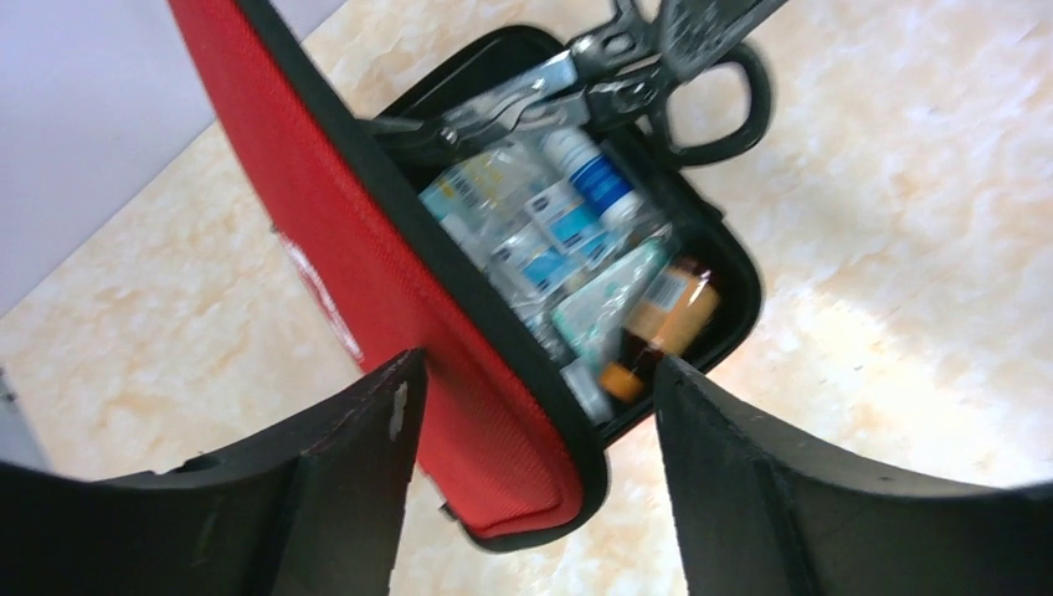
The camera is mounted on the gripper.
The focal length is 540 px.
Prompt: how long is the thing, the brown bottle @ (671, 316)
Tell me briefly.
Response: Looks like 9.9 cm.

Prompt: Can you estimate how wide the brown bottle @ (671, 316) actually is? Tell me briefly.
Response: 4.0 cm wide.

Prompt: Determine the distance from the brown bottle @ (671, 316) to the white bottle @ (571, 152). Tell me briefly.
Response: About 12.8 cm, straight-line.

